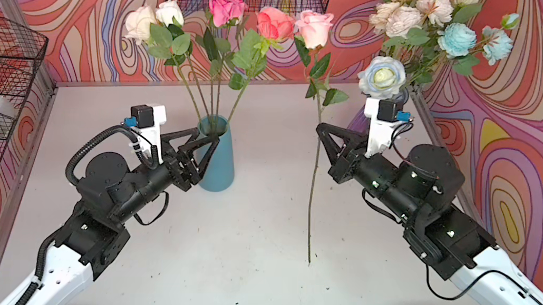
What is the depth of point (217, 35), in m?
0.768
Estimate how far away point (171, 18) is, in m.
0.740
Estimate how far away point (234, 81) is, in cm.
75.8
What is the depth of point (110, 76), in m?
1.260
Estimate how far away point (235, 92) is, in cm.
78.0
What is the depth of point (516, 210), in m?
0.868
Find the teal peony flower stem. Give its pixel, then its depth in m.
(458, 40), 0.796 m
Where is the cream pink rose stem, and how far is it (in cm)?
(464, 0), 83.3 cm
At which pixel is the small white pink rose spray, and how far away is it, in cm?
(158, 27), 75.2 cm
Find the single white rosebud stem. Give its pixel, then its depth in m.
(173, 40), 0.761 m
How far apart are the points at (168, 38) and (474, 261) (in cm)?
60.4
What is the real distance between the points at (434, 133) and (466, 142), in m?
0.122
